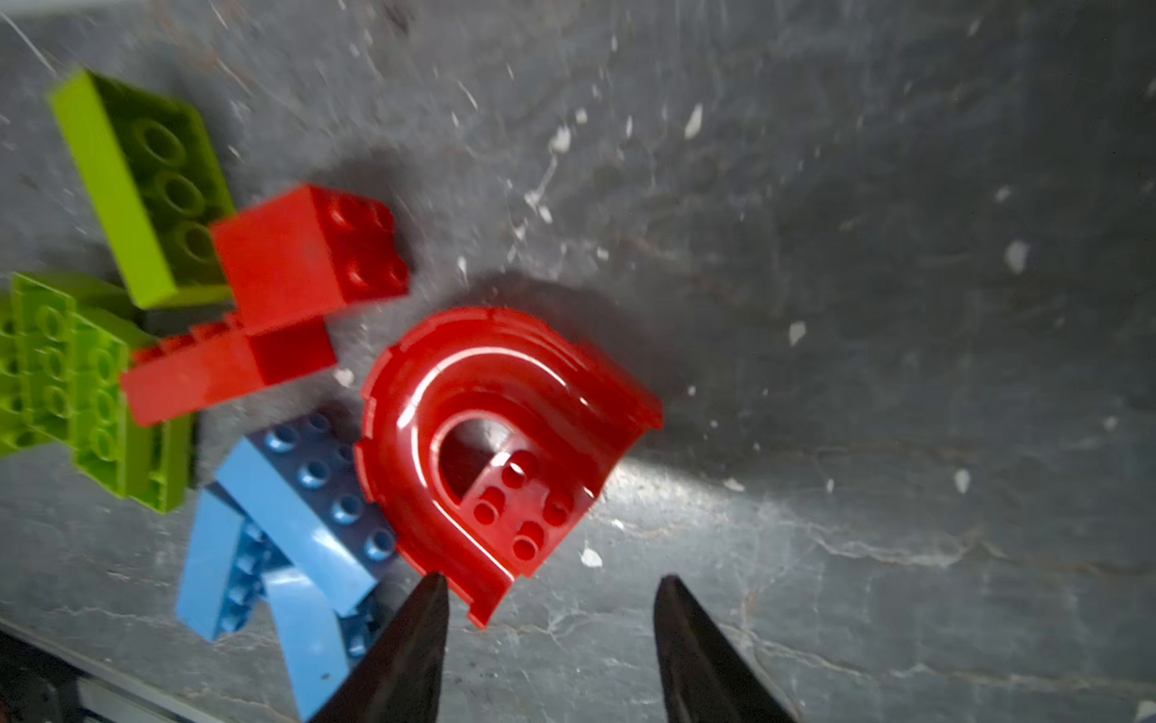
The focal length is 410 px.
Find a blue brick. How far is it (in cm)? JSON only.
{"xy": [286, 473], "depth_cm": 13.5}
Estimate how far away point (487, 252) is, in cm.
13.1
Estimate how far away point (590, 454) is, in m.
0.118
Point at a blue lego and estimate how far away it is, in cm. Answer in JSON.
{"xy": [230, 548], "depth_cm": 14.6}
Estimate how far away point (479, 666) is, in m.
0.168
